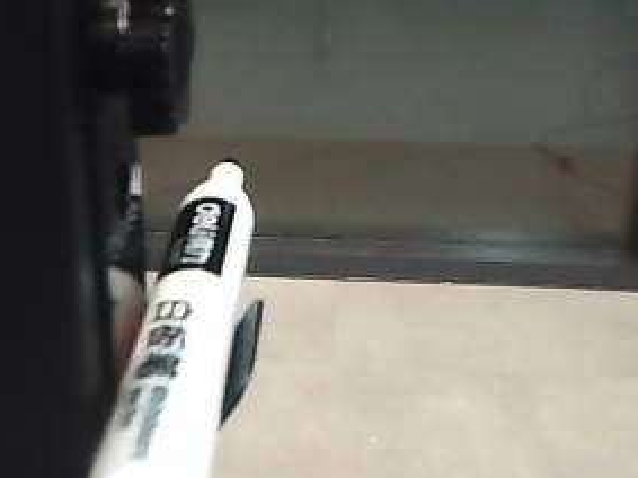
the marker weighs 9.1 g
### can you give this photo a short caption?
a whiteboard marker close to the camera, beside a dark upright shape and above a pale surface.

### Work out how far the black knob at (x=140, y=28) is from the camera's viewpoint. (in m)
0.12 m

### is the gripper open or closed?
can't tell from this view

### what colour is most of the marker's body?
white

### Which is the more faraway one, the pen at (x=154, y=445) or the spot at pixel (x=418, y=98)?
the spot at pixel (x=418, y=98)

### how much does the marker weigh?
9.1 g

